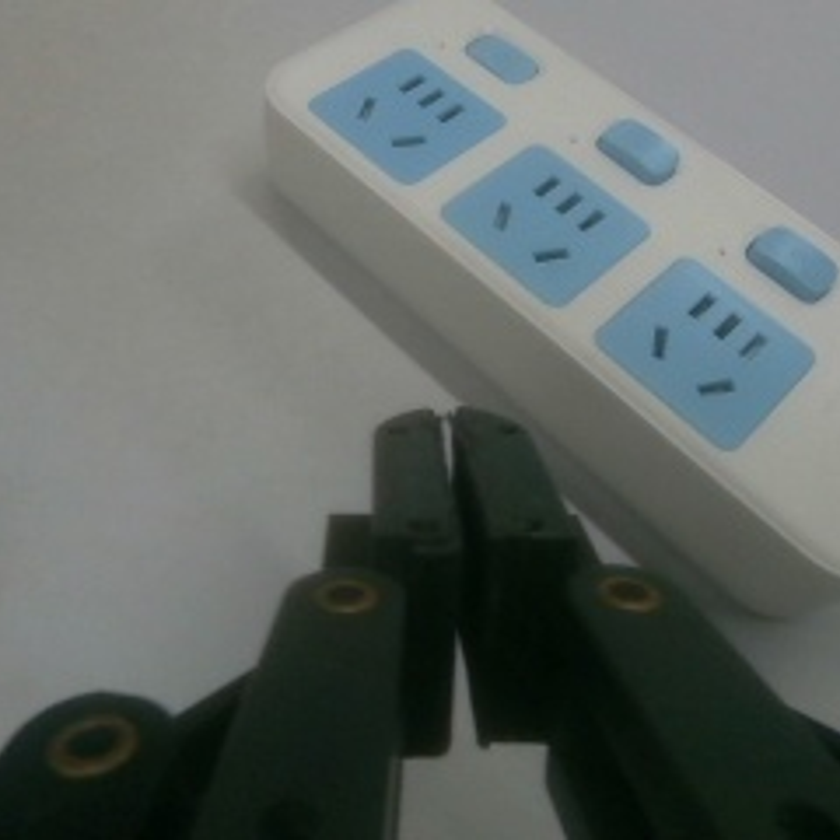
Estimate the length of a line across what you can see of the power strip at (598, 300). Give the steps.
True size: about 7.4 cm
Opposite edges: (519, 405), (710, 155)
Apparent size = sqrt((710 - 519)^2 + (405 - 155)^2) = 315 px
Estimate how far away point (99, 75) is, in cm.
21.3
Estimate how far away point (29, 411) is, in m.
0.165
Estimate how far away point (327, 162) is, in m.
0.170
